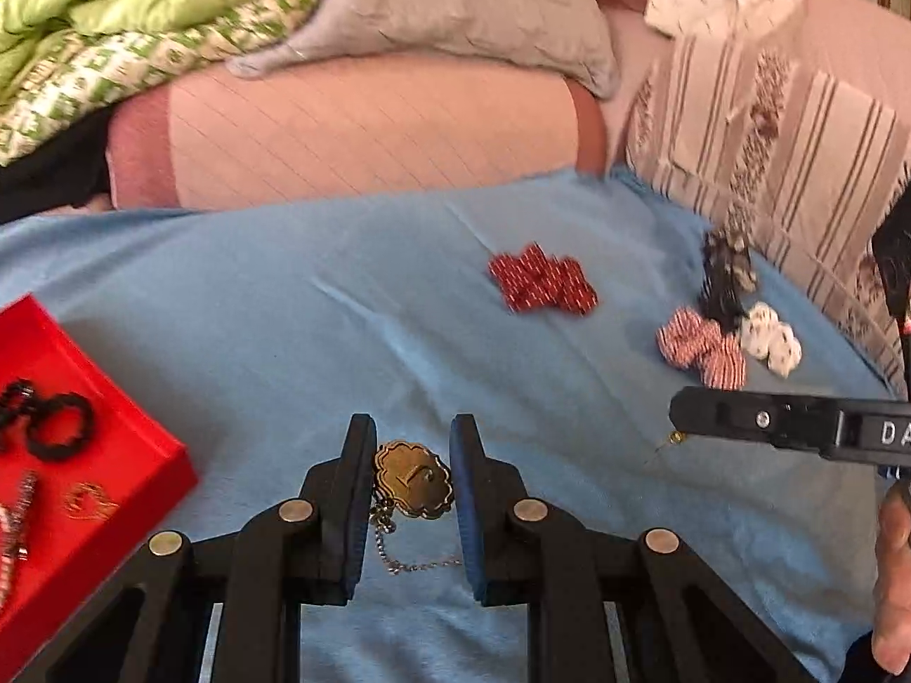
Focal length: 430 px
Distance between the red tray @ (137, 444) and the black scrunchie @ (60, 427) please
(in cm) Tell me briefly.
About 6.6 cm apart.
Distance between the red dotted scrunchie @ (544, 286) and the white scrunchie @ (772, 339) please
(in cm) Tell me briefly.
About 25.5 cm apart.
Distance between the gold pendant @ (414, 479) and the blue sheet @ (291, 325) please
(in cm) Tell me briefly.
About 23.4 cm apart.
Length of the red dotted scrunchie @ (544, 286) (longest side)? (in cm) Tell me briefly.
Looks like 8.9 cm.
